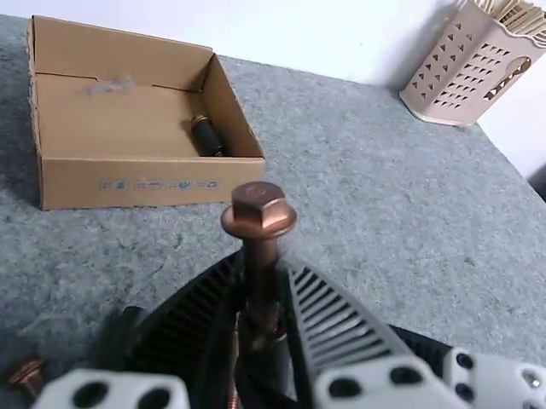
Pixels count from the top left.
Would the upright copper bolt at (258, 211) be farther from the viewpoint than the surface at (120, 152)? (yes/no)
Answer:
No.
